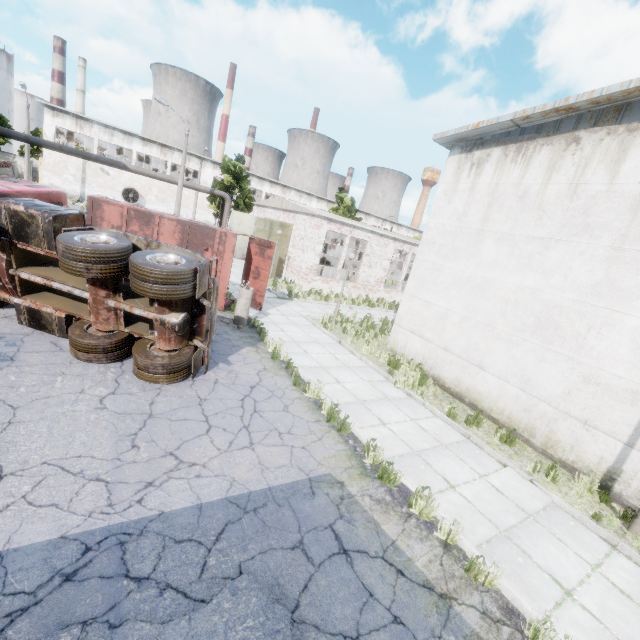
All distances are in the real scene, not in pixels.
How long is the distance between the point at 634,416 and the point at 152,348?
10677 millimetres

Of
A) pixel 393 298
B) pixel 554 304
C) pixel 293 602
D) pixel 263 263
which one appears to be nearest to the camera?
pixel 293 602

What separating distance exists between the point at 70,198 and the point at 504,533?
51.9m

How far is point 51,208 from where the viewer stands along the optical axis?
6.98 metres

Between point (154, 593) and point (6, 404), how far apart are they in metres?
4.25

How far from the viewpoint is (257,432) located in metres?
6.25

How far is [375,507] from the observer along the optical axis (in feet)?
17.0

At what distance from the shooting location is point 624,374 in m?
7.06

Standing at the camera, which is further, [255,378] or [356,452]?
[255,378]

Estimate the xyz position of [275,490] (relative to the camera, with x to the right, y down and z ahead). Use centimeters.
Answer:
(-70, 267, 501)

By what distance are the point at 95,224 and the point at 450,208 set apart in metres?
12.9

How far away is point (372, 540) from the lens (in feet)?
15.1

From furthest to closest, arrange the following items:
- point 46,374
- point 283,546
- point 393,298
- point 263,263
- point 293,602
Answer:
point 393,298
point 263,263
point 46,374
point 283,546
point 293,602

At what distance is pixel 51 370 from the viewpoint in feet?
21.3

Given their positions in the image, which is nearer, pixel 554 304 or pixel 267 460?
pixel 267 460

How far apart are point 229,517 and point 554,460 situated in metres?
8.05

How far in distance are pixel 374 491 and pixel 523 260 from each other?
7.47m

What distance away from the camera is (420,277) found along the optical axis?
11.9 m

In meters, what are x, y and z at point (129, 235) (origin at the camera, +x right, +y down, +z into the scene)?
(-4.32, -1.92, 7.26)

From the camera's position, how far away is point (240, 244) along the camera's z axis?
2800 cm

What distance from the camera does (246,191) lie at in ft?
110

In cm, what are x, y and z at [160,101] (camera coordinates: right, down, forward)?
(-1152, -1578, 2311)

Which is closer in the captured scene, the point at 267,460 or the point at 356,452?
the point at 267,460
